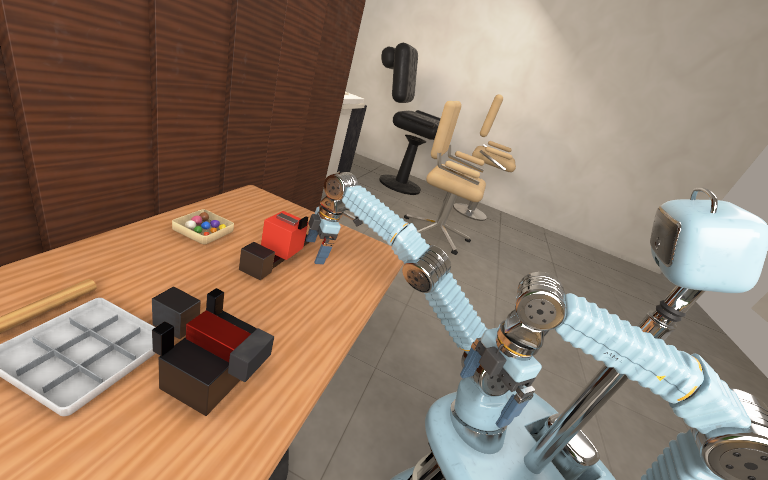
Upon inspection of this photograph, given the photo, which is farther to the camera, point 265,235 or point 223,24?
point 223,24

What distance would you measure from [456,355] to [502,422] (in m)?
1.436

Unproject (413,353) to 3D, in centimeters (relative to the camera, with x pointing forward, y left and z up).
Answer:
(186.1, -16.3, -62.8)

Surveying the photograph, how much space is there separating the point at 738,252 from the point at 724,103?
4.553m

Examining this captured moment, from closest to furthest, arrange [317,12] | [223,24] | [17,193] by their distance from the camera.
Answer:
[17,193], [223,24], [317,12]

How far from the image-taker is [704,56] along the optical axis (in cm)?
347.7

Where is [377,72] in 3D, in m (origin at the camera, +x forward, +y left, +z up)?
(4.561, 0.088, 2.270)

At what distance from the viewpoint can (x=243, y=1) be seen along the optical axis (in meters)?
1.085

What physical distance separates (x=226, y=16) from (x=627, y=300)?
3.915 m

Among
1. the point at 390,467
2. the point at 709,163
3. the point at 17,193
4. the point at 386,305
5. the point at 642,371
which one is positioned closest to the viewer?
the point at 642,371

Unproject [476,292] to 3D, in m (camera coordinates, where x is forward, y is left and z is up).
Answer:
(2.619, -0.720, -0.408)

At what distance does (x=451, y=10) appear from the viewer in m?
4.034

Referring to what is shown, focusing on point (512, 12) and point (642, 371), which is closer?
point (642, 371)

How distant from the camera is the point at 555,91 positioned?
3.996m

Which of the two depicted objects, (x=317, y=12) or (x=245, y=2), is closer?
(x=245, y=2)

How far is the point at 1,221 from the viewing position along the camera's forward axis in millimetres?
794

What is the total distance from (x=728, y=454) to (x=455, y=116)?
2803mm

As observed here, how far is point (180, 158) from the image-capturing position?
113.1 centimetres

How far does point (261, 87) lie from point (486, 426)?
4.597 ft

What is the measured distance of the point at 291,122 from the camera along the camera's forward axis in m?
1.619

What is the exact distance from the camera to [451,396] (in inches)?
40.95

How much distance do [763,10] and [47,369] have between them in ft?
18.138

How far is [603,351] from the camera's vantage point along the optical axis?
48.3 cm
